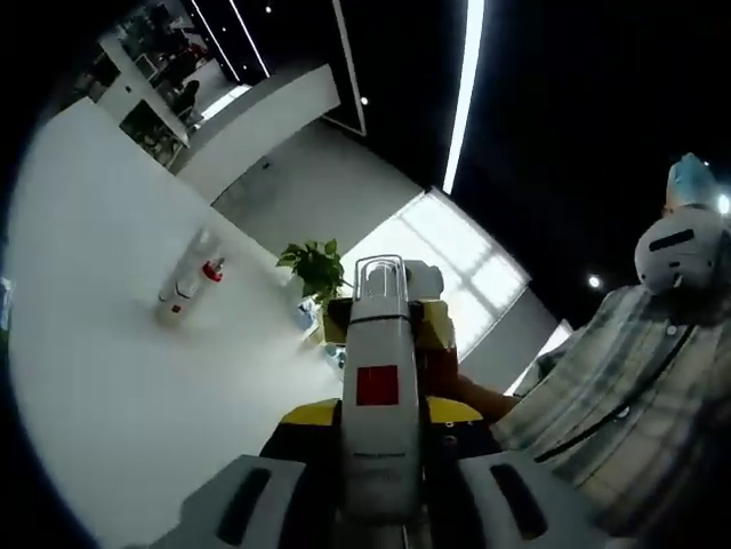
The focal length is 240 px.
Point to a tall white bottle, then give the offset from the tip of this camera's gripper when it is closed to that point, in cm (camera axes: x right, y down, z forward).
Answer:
(377, 337), offset (0.3, -3.1, -2.7)

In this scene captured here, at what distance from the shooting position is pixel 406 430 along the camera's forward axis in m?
0.079

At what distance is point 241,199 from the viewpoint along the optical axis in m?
2.977

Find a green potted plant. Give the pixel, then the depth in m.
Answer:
[315,267], 1.177 m

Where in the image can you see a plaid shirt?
[640, 402]

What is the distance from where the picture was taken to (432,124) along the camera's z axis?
2186mm

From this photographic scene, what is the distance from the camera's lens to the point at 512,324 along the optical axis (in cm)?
252.5

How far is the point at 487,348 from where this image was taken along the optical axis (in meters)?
2.484

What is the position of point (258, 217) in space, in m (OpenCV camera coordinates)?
(-1.605, -0.970, 2.905)

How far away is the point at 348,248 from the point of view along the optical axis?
109.75 inches

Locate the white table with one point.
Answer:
(103, 378)

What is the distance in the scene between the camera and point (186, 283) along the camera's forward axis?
11.39 inches

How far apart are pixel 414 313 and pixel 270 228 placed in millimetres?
3212

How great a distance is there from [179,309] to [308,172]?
327.7 centimetres

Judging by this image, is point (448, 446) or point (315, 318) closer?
point (448, 446)

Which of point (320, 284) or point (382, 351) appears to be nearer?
point (382, 351)

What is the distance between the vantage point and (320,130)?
10.546 ft

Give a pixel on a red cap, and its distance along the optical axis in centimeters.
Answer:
(211,272), 33.5 centimeters

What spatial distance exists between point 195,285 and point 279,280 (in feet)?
3.268

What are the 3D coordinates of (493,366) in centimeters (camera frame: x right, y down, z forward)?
(134.5, 88.5, 243.3)

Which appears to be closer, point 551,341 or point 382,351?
point 382,351

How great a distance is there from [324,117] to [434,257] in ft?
9.795
